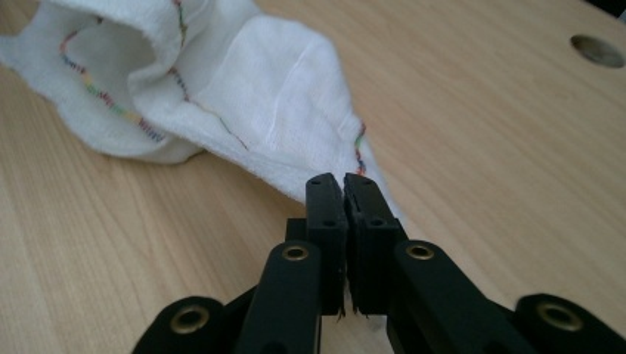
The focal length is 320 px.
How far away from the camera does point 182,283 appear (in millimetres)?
135

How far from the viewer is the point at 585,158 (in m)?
0.212

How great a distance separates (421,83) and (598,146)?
0.422 ft

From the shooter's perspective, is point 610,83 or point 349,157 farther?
point 610,83

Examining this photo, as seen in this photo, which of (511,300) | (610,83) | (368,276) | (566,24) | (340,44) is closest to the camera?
(368,276)

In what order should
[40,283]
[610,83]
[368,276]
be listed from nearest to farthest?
[368,276], [40,283], [610,83]

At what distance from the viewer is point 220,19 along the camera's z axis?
181 mm

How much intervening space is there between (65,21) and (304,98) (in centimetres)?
13.4

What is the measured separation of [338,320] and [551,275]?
0.373 ft

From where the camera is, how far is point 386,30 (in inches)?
10.41

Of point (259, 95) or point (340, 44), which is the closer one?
point (259, 95)

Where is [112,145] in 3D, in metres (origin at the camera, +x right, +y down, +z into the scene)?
(-0.100, -0.016, 0.159)

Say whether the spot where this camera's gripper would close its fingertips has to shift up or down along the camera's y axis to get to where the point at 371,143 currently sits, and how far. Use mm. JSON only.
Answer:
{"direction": "up", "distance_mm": 26}

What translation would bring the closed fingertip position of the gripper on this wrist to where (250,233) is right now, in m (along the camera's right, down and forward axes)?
(-0.038, 0.020, 0.039)

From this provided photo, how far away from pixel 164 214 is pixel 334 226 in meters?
0.106

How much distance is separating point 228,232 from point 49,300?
7.2 centimetres

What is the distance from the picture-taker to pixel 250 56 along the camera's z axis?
0.181 m

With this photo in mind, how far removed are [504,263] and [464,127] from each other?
3.62 inches

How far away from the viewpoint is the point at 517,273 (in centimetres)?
15.9

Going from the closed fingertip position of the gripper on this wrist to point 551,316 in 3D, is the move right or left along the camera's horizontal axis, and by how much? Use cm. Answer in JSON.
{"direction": "right", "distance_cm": 3.2}

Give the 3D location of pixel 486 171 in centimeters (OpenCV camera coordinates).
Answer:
(10.5, -0.3, 19.4)

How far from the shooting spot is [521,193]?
0.188 meters

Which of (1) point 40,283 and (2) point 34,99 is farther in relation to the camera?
(2) point 34,99

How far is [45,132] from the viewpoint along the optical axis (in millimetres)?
166

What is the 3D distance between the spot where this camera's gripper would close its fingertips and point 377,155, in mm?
84

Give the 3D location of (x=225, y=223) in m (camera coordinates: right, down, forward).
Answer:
(-0.041, 0.022, 0.153)

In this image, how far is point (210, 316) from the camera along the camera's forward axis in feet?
0.187
